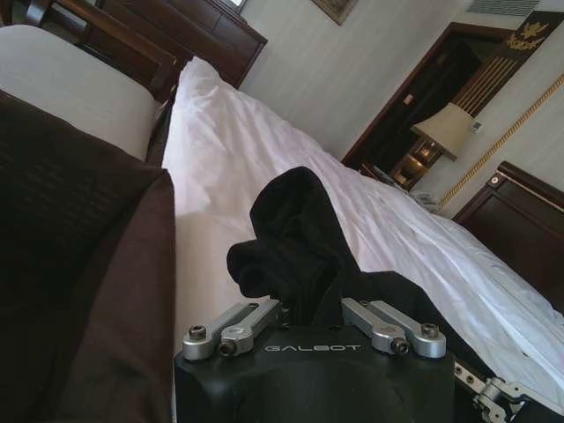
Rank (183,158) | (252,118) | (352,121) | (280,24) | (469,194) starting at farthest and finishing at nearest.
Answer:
(352,121) > (280,24) > (469,194) > (252,118) > (183,158)

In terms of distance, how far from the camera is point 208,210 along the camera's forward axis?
1.473ft

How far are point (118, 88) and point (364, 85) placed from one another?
3.025 metres

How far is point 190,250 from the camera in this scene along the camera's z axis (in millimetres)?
376

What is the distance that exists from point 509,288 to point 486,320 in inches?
17.37

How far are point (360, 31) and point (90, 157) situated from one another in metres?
3.614

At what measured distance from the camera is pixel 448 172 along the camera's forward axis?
9.163 ft

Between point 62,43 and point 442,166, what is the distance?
8.780 feet

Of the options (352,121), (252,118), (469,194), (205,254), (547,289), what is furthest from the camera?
(352,121)

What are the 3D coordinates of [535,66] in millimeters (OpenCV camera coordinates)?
(1839, -1098, 2523)

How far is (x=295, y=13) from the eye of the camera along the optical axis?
3.173 m

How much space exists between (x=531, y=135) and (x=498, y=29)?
1.232 m

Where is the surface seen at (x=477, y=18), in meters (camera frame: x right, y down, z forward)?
(1.814, -1.862, 3.233)

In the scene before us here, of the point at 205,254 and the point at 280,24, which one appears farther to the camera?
the point at 280,24

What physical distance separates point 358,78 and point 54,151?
3691 millimetres

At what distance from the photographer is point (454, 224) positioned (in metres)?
2.197

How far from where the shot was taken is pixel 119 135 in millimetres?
943

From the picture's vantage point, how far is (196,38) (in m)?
2.668

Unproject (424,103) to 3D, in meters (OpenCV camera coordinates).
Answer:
(1.515, -1.218, 3.727)

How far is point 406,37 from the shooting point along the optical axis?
3.508 meters

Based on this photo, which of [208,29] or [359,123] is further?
[359,123]

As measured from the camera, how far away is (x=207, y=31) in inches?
104.71
